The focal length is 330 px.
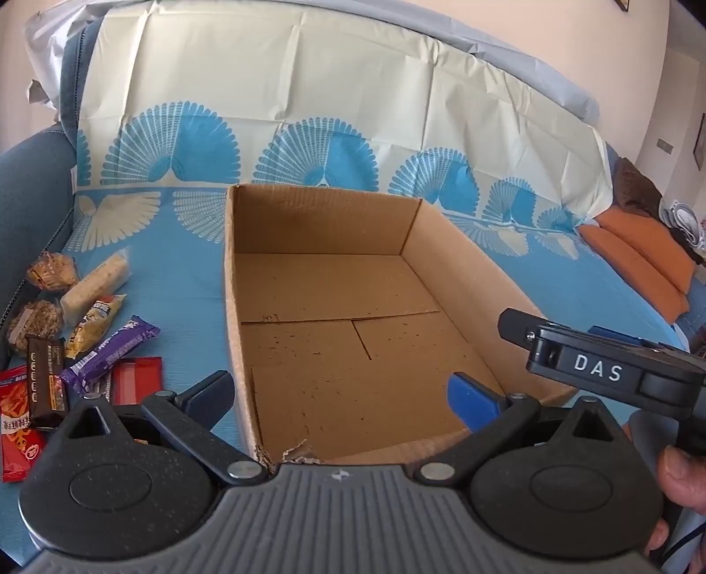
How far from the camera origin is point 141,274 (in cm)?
39.5

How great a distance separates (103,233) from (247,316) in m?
0.33

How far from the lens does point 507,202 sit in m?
0.86

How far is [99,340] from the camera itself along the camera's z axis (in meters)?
0.29

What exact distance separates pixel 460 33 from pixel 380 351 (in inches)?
33.45

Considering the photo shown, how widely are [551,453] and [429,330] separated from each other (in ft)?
1.15

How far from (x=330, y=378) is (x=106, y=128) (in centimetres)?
58.2

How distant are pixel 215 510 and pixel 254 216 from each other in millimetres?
398

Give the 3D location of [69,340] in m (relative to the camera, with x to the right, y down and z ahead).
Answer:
(-0.292, 0.048, 0.257)

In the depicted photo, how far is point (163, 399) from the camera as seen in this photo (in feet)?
0.28

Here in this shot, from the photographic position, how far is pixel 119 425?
0.216 ft

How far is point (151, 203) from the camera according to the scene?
1.675ft

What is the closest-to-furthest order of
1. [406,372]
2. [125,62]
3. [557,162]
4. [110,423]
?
[110,423]
[406,372]
[125,62]
[557,162]

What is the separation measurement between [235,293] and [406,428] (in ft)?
0.65

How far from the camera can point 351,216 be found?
0.45 metres

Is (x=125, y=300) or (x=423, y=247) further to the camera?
(x=423, y=247)

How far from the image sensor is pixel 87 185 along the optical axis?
44.8 cm

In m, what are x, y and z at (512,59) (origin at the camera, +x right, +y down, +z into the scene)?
(0.503, -0.705, 0.690)

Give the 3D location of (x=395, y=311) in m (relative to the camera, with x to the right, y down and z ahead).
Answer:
(0.066, 0.020, 0.415)

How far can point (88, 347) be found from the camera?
26.6 cm

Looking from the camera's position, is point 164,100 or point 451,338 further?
point 164,100

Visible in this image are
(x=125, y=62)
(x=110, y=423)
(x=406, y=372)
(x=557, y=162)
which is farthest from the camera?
(x=557, y=162)

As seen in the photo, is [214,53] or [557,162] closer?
[214,53]
